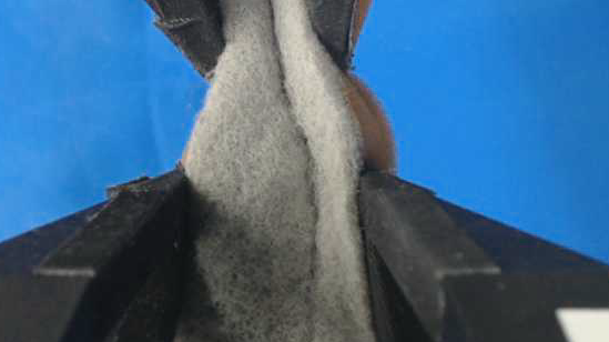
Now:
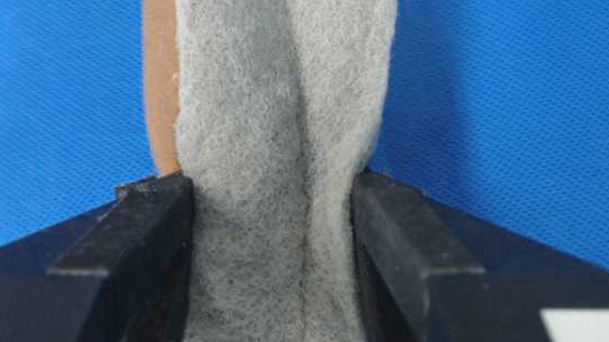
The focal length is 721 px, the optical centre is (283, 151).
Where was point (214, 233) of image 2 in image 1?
moved
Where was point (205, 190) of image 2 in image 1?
moved
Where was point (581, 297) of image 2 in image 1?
on the gripper
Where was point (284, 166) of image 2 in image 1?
moved
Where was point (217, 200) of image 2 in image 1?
moved
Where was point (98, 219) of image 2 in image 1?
on the gripper
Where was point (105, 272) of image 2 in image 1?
on the gripper
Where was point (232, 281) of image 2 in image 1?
moved
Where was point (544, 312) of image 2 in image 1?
on the gripper
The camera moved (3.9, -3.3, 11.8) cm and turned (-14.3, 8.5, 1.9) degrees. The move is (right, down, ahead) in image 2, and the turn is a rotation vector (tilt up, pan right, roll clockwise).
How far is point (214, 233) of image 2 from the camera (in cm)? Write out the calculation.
Match in image 1: it moved, so can't triangulate
Estimated depth ≈ 13.6 cm
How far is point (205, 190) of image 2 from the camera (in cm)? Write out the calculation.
Match in image 1: it moved, so can't triangulate
Estimated depth ≈ 13.5 cm
